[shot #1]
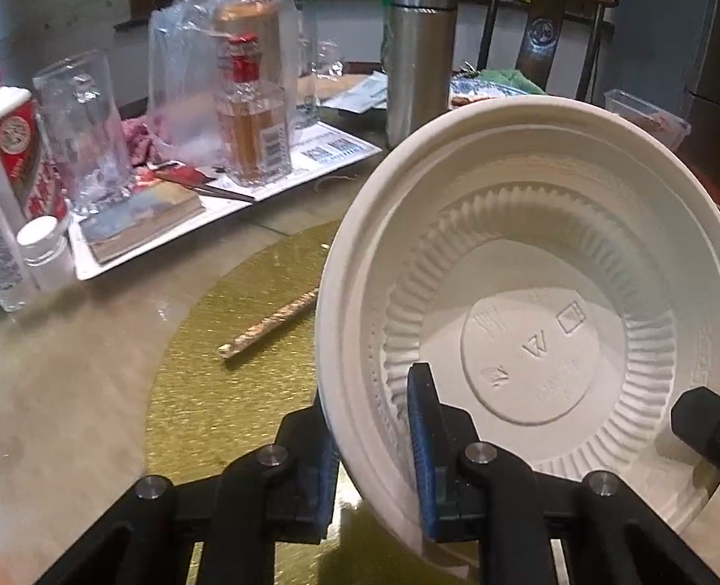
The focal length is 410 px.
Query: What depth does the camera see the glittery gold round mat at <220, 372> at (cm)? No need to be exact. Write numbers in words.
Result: Twenty-two centimetres
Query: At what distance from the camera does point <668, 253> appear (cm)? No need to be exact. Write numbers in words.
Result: Twelve centimetres
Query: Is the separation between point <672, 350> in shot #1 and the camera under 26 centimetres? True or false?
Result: True
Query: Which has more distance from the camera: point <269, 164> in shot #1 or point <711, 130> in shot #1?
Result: Point <711, 130> in shot #1
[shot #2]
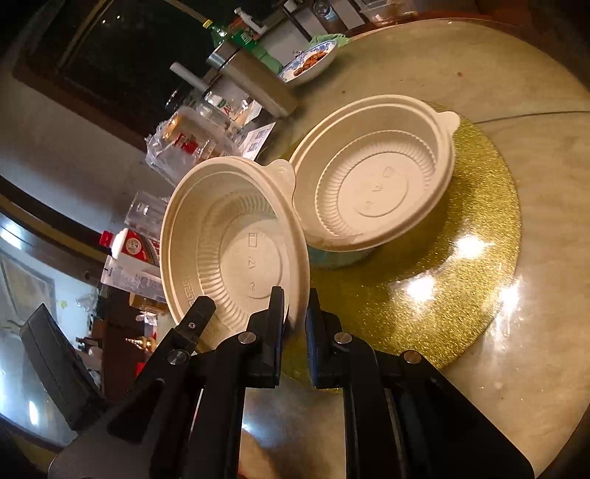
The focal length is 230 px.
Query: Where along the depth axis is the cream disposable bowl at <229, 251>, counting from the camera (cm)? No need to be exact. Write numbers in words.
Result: Nineteen centimetres
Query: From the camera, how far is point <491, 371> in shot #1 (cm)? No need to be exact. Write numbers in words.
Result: Thirteen centimetres
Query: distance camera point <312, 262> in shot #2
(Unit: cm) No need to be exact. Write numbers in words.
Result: Twenty-one centimetres
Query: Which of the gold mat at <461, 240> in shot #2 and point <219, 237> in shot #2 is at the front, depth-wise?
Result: The gold mat at <461, 240> in shot #2
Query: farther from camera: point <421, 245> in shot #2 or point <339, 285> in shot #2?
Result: Point <339, 285> in shot #2
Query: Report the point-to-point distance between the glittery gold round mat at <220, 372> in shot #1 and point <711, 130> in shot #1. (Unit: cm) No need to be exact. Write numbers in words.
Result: One hundred fifty-three centimetres
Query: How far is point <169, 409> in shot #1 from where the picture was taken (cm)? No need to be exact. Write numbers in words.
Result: Twenty centimetres
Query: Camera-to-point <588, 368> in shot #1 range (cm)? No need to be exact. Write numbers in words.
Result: Fourteen centimetres
